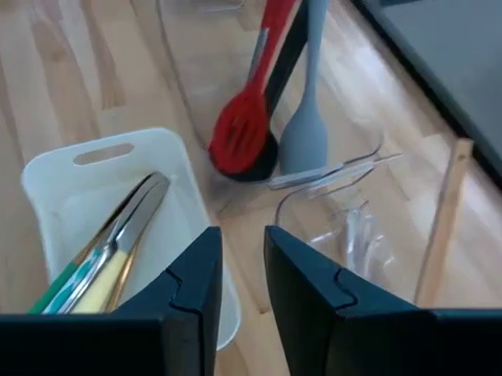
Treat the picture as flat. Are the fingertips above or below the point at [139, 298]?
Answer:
above
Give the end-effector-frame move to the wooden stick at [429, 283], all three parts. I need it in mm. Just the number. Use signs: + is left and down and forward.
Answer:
[-174, 128, 151]
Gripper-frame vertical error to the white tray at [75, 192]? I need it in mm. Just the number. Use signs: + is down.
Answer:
71
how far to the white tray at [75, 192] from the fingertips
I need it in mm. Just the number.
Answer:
279
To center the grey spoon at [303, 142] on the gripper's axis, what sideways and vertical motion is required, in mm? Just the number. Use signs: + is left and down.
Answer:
[-85, 33]
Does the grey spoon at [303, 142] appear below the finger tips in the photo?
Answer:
no
